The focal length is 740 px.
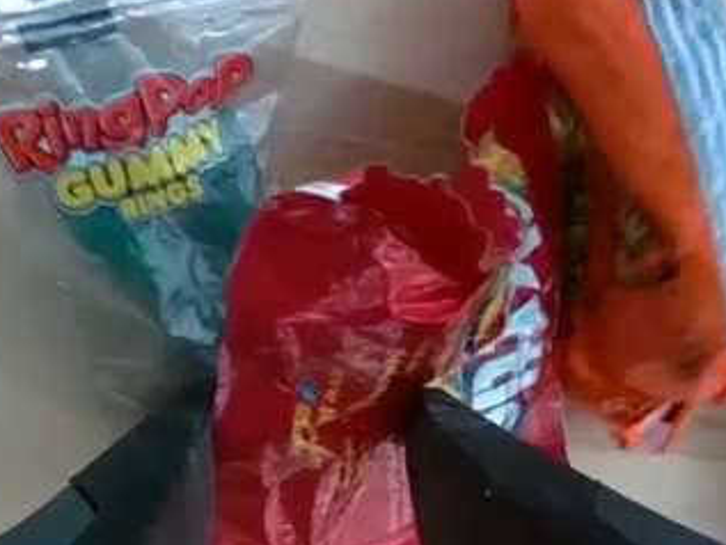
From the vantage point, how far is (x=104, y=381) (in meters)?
0.096

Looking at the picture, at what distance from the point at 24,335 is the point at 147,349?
0.053ft

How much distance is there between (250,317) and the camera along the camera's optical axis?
0.089 m

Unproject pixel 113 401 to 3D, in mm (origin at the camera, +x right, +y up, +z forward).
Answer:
(-34, -18, 97)

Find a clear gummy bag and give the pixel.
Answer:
(129, 115)

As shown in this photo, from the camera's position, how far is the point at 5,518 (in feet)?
0.305

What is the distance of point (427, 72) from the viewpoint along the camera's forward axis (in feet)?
0.373

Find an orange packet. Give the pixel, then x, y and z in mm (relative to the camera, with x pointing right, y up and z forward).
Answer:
(653,149), at (38, 16, 106)

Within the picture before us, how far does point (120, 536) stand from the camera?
0.200 ft

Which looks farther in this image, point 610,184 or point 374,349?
point 610,184

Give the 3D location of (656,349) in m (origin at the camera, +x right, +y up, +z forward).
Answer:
(0.043, -0.012, 0.118)

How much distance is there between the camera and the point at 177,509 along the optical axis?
72 millimetres

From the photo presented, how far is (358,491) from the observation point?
100 mm

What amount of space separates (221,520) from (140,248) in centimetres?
3.7

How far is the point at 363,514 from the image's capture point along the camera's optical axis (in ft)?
0.336

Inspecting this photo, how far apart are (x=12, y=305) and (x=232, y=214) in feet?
0.099
